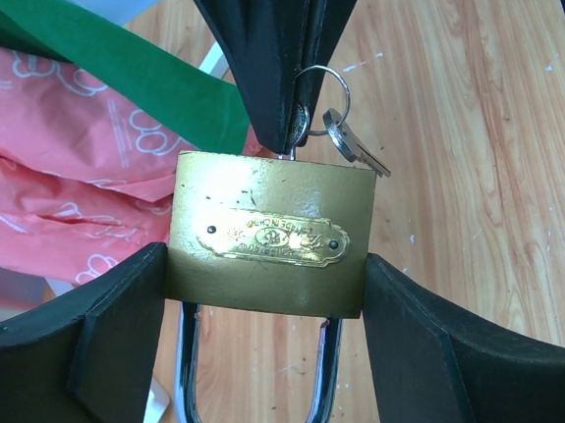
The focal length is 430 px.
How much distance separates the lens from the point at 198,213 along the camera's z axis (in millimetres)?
140

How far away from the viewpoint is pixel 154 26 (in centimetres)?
67.7

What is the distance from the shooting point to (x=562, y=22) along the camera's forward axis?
0.33m

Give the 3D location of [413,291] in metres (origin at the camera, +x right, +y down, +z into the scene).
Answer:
(0.032, 0.020, 0.104)

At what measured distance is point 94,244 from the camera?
1.256 feet

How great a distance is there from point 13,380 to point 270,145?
107 mm

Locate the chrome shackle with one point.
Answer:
(185,390)

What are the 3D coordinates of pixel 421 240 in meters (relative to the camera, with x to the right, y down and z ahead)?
(0.110, 0.023, 0.341)

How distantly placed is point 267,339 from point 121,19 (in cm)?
70.5

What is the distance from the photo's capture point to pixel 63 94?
0.924 ft

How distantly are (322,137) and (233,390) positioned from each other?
0.26 metres

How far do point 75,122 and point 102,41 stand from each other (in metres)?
0.06

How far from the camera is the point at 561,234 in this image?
0.29 metres

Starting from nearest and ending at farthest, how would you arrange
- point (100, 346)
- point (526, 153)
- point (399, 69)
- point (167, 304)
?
point (100, 346)
point (526, 153)
point (399, 69)
point (167, 304)

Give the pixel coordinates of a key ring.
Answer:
[331,72]

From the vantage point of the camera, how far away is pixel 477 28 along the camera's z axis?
36.6 centimetres

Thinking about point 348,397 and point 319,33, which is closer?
point 319,33

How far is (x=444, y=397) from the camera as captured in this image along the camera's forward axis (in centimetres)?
7.7

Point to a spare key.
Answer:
(357, 149)

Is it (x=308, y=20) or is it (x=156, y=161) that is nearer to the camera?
(x=308, y=20)
